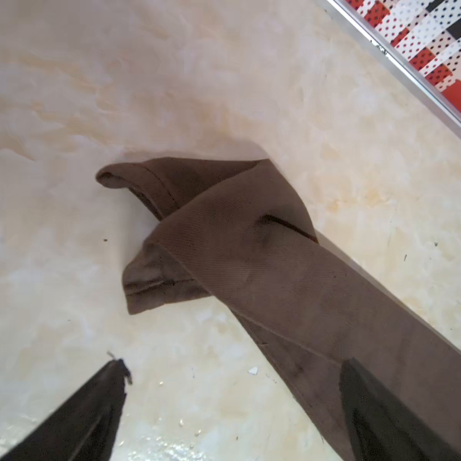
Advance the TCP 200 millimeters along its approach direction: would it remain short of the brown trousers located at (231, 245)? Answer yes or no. no
